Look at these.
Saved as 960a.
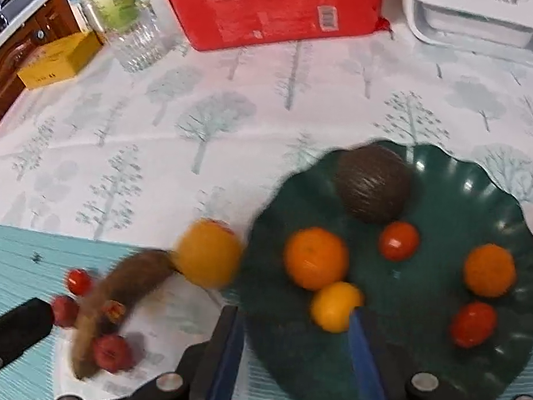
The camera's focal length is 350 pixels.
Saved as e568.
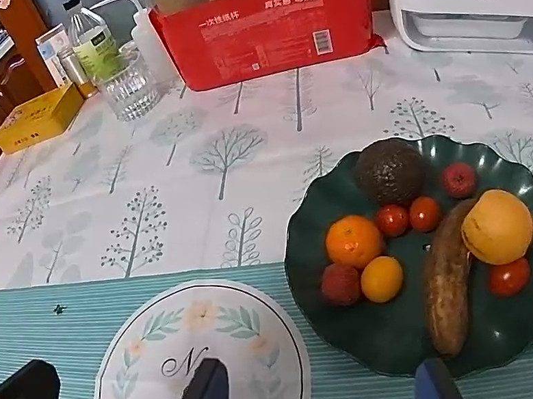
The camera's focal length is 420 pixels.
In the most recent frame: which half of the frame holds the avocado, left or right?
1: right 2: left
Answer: 1: right
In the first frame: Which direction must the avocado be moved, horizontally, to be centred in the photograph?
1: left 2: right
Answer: 1: left
